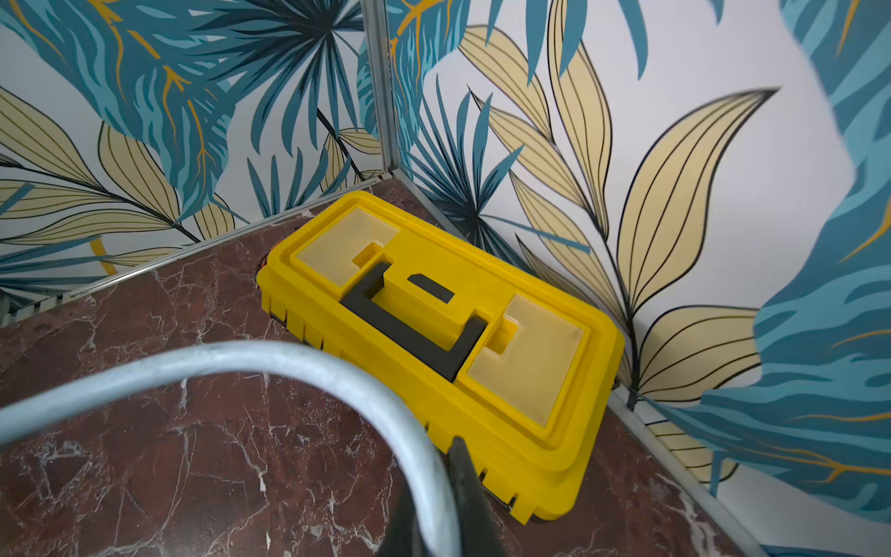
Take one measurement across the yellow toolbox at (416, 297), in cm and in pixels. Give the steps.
Actual size ≈ 34.0 cm
Endpoints: (317, 215), (593, 444)
Size in the image = √((593 - 317)² + (444 - 215)²) = 359 px
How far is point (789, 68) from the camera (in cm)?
20.5
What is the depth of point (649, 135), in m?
0.29
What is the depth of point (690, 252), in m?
0.30
